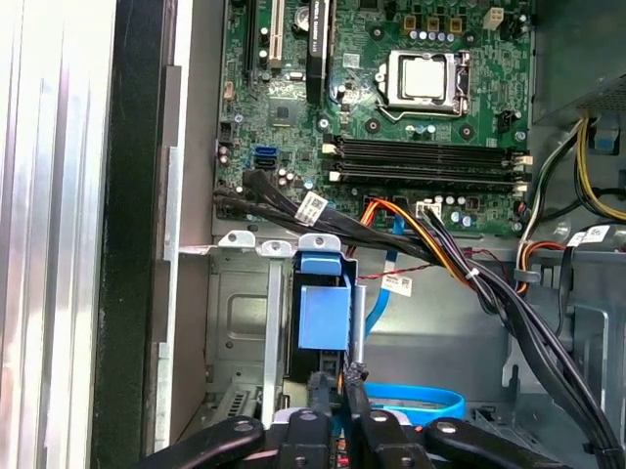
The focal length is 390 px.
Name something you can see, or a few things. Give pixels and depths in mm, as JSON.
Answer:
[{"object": "disk", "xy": [324, 315], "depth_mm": 162}, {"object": "drive cage", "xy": [240, 323], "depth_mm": 314}]

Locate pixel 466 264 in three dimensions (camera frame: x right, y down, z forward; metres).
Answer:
(0.099, 0.016, 0.248)

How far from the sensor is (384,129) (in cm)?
30.5

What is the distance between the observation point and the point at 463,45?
30.6 cm

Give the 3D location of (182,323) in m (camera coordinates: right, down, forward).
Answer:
(-0.080, 0.052, 0.241)

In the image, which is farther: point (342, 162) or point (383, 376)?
point (383, 376)

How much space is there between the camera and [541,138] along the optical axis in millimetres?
317

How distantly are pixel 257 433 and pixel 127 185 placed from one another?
0.325 feet

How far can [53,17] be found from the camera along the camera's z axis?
0.315 metres

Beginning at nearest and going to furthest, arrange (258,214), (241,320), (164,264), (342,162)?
(164,264), (258,214), (342,162), (241,320)

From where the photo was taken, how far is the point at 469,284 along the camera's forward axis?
250 mm

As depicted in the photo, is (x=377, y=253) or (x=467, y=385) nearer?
(x=377, y=253)

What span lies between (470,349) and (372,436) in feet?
0.835

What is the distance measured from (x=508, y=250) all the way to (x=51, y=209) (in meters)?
0.375

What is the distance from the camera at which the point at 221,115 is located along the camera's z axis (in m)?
0.301

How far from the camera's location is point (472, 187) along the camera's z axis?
29.5 centimetres

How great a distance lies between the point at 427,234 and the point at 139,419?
19.2 cm

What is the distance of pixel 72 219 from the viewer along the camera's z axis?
315mm
